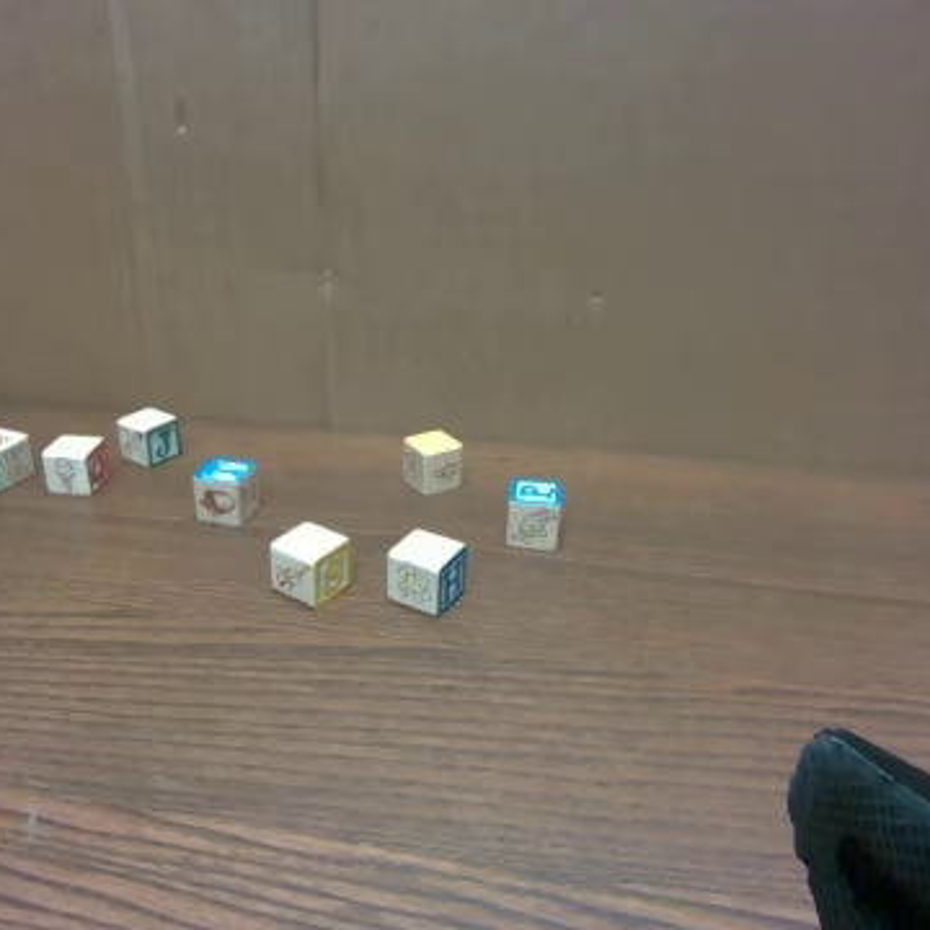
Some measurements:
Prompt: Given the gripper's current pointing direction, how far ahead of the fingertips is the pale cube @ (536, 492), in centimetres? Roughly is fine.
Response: 37 cm

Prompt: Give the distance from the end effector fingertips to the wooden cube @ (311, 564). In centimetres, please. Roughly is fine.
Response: 34 cm

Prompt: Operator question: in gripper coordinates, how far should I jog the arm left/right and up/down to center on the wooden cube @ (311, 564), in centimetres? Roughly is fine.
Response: 4 cm left; 16 cm down

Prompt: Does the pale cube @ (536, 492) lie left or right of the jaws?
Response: Right

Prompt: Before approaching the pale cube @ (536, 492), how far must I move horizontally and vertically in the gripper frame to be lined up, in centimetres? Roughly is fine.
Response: 8 cm right; 15 cm down

